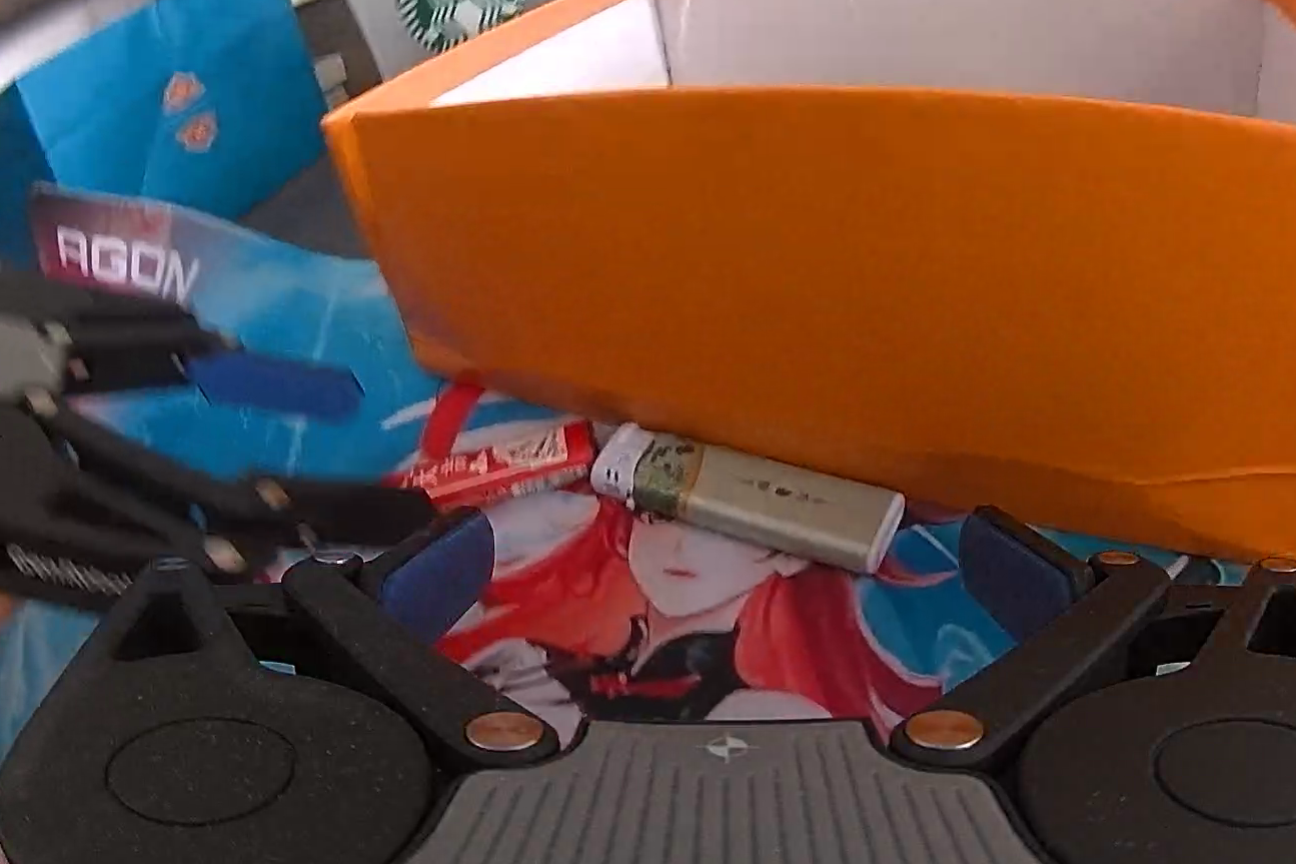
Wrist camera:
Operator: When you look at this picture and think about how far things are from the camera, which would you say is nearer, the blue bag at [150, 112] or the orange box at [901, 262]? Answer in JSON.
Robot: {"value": "orange box"}
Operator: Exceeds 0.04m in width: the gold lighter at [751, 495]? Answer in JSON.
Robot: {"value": false}
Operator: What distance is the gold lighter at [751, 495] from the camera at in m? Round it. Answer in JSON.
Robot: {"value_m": 0.18}
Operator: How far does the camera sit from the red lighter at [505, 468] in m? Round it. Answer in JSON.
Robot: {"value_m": 0.20}
